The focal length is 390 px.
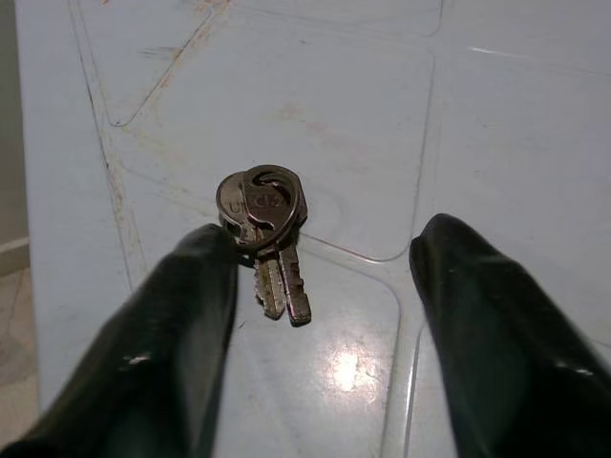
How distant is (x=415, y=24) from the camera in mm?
170

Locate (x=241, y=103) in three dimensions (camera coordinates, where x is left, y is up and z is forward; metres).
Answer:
(0.024, 0.046, 0.145)

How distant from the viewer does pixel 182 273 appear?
8.1cm

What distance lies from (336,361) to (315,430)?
0.016 meters

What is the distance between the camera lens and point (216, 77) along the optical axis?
15.5 centimetres

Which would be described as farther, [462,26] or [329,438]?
[462,26]

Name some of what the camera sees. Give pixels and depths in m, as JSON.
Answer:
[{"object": "keys", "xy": [263, 229], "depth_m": 0.108}]

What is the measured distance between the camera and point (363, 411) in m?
0.085

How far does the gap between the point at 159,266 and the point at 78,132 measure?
0.088 meters

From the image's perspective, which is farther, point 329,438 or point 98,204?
point 98,204

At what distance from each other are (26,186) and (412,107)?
5.35 inches

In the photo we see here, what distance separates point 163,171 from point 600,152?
0.471 ft

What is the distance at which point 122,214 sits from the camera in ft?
0.387

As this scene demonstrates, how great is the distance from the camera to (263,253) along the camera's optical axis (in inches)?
4.14

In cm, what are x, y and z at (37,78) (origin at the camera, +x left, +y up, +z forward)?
(11.1, 6.1, 16.0)

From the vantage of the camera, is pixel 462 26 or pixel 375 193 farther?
pixel 462 26

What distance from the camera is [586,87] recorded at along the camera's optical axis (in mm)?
143

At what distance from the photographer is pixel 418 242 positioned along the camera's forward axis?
10.6cm
